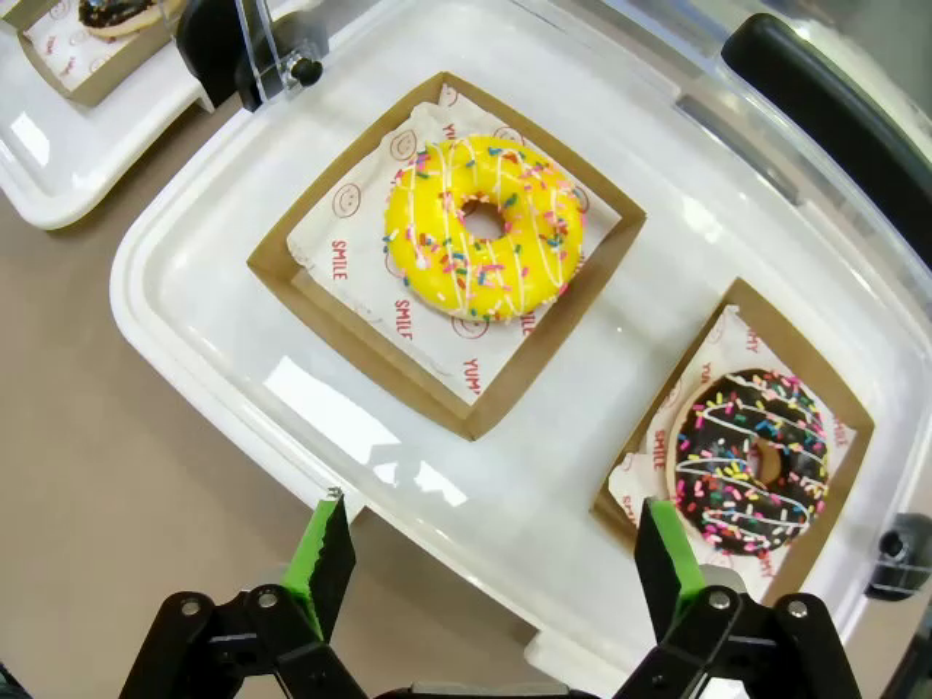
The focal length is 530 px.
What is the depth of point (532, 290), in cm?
23.2
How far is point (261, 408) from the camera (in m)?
0.235
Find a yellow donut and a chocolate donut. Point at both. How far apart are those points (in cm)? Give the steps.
Yellow donut: at (471, 277), depth ≈ 22.6 cm
Chocolate donut: at (752, 407), depth ≈ 22.7 cm
Difference in the image plane ≈ 14.6 cm
Depth difference = 22.7 - 22.6 = 0.1 cm
Total distance = √(difference in the image plane² + depth difference²) = √(14.6² + 0.1²) = 14.6 cm
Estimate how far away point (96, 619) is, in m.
0.215
